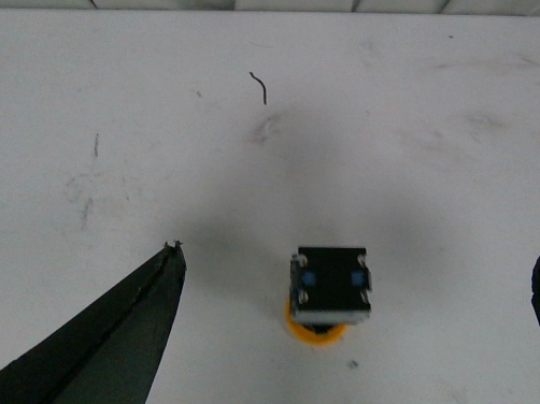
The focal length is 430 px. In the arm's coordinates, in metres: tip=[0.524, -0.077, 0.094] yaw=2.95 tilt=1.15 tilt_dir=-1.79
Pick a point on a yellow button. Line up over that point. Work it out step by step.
Yellow button: at (331, 291)
Spot straight below the gripper: (298, 374)
Gap right in the image ≈ 0.008 m
Gap up in the image ≈ 0.021 m
Image right, in the arm's axes = (cos(yaw), sin(yaw)) = (cos(2.95), sin(2.95)) = (-0.982, 0.190)
Image up, in the arm's axes = (-sin(yaw), cos(yaw)) = (-0.190, -0.982)
Move = gap right × image right + gap up × image up = 0.008 × (-0.982, 0.190) + 0.021 × (-0.190, -0.982) = (-0.012, -0.019) m
Goal = tip + move = (0.524, -0.077) + (-0.012, -0.019) = (0.512, -0.096) m
Length of the move = √((-0.012)² + (-0.019)²) = 0.022 m
Lined up already (within 0.02 m)? 0.022 ≥ 0.02, so no
